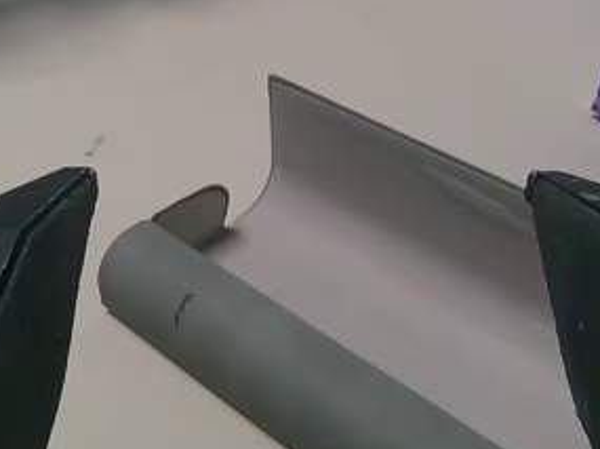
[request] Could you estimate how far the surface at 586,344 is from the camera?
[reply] ~10.9cm
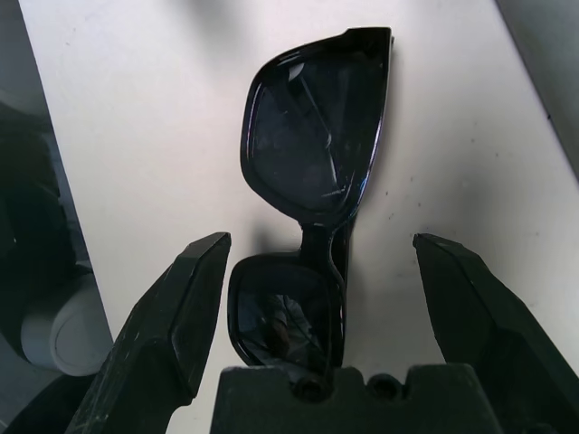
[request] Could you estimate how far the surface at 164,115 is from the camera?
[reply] ~14.1cm
